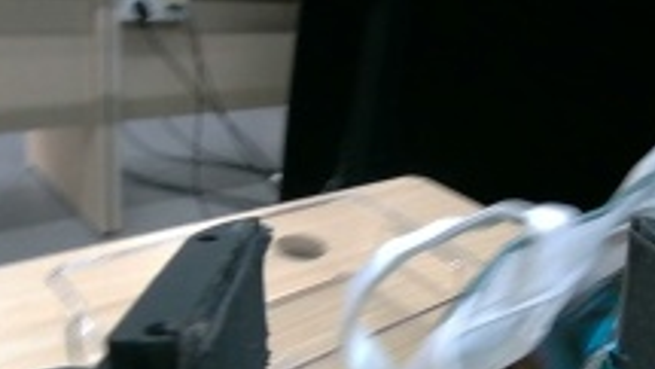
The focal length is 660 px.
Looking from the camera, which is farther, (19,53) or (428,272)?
(19,53)

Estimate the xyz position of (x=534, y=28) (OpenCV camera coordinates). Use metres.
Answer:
(0.411, -0.307, 1.286)

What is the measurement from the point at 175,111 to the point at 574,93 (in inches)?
43.29

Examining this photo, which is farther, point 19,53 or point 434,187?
point 19,53

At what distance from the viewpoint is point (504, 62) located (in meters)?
1.350

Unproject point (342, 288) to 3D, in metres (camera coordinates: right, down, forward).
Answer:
(0.014, 0.089, 0.567)

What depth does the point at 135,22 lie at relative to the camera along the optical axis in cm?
170.5

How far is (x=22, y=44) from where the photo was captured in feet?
5.204

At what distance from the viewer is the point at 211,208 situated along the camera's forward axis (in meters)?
2.135

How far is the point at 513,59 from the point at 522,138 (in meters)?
0.163

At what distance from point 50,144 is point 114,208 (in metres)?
0.346

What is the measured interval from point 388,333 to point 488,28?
1.005 metres

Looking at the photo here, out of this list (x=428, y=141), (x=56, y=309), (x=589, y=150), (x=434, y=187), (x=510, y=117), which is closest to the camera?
(x=56, y=309)

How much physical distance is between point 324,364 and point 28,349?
197 millimetres

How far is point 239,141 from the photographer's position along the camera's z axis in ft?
7.882

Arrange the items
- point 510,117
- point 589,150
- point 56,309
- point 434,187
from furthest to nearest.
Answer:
point 510,117 → point 589,150 → point 434,187 → point 56,309

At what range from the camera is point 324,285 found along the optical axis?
57.0 centimetres

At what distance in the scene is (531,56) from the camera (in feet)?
4.265

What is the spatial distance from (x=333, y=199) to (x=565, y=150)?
0.709 meters

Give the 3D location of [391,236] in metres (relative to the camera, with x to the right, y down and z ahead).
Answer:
(0.066, 0.053, 0.667)

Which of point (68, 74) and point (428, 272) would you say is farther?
point (68, 74)

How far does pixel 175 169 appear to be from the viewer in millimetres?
2375

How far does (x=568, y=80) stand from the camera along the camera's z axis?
1.247 m
